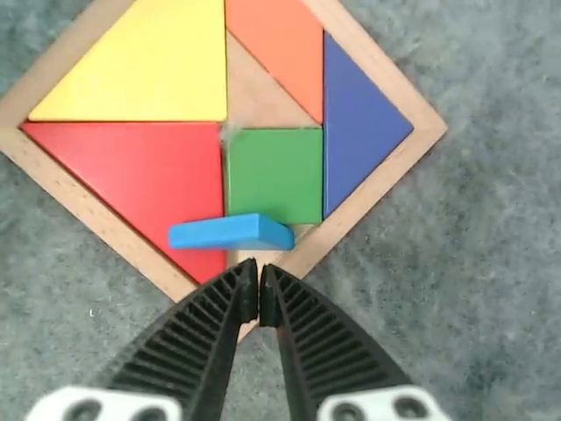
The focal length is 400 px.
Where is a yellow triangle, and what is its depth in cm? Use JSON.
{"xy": [156, 67], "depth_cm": 15.2}
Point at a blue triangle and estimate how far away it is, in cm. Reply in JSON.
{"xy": [365, 127], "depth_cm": 15.9}
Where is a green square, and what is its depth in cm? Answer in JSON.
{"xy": [273, 180], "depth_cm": 15.5}
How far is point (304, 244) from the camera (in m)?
0.16
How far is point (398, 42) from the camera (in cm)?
16.0
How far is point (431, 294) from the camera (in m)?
0.17
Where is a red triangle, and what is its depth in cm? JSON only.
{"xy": [156, 171], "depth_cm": 15.4}
